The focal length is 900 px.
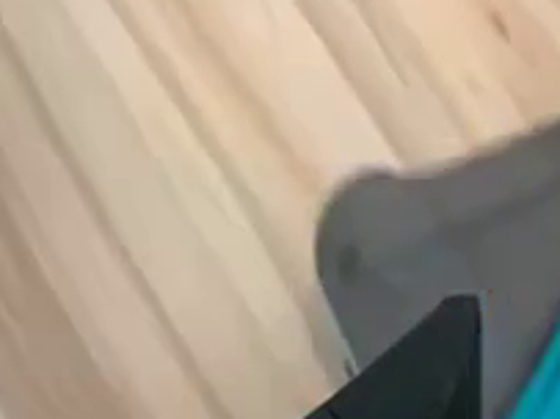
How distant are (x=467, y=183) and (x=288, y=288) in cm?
7.3

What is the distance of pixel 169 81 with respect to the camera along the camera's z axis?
0.321 meters

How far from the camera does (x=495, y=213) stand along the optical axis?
0.313 meters

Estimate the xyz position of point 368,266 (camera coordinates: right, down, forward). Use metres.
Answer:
(0.030, 0.019, 0.302)

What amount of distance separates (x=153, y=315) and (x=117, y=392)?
0.025 meters

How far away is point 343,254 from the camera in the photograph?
11.87 inches

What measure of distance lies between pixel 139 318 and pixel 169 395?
26 mm

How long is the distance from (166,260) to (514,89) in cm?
14.0

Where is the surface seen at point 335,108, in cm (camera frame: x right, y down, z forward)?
(2.0, -3.6, 32.2)

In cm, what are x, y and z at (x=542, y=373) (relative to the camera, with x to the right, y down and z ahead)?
(8.6, 5.4, 28.6)

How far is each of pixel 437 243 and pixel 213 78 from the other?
96 millimetres

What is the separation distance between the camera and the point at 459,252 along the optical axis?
307mm

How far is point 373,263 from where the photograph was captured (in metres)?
0.302

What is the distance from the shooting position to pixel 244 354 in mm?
293

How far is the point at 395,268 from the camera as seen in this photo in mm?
303

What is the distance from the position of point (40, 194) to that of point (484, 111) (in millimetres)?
152

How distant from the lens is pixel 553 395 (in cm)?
28.2

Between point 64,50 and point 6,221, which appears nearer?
point 6,221

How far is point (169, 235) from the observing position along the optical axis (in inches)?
11.95
